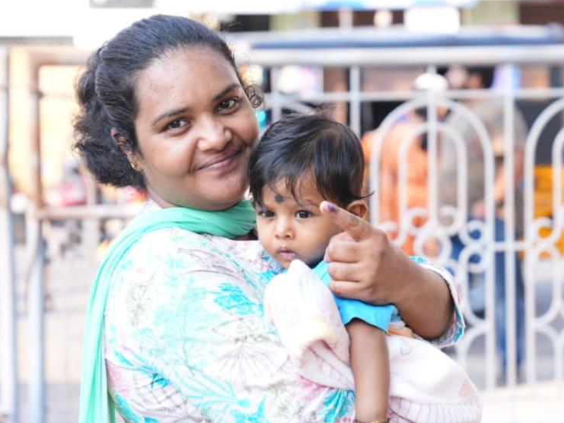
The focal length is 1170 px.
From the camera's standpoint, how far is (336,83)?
253 inches

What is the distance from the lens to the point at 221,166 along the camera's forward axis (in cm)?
193

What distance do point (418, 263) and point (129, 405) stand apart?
20.2 inches

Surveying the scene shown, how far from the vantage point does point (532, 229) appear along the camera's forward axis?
4.83m

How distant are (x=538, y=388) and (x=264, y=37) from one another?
5.53m

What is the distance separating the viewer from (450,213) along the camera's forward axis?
16.0ft

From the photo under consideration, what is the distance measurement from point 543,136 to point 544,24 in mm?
12748

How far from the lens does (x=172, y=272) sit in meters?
1.74

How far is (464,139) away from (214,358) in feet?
11.8

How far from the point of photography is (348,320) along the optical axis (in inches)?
64.8

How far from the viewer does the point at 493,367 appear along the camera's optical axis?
5025 mm

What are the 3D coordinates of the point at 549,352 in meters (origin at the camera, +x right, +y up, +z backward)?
(1.62, -0.85, -7.07)

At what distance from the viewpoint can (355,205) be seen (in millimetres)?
1815

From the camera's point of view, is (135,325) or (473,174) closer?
(135,325)

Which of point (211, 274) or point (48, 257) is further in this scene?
point (48, 257)

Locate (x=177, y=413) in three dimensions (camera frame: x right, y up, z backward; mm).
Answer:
(-157, -303, -1757)

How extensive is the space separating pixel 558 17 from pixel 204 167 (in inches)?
657

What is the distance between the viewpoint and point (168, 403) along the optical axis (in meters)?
1.76

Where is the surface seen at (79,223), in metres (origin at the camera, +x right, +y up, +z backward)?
(-0.84, -0.05, -4.87)

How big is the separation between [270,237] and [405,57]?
9.86 ft

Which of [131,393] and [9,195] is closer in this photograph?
[131,393]

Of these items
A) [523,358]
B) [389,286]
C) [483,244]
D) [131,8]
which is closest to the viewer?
[389,286]

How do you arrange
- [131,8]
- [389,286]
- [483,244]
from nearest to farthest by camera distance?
1. [389,286]
2. [483,244]
3. [131,8]
